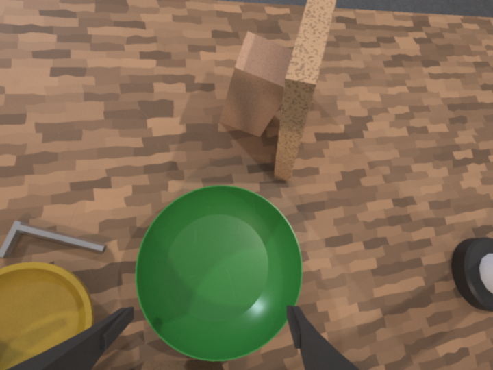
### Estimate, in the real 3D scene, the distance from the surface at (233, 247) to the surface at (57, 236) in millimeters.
Around 166mm

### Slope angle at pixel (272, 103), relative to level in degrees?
Around 90 deg

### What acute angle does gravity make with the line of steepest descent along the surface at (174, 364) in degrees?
Around 0 deg

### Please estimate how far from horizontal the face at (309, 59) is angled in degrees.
Around 16 deg

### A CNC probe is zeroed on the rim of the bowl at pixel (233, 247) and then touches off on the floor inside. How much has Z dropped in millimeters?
Around 36mm

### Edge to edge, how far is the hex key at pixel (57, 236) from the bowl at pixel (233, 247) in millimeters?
Around 44mm

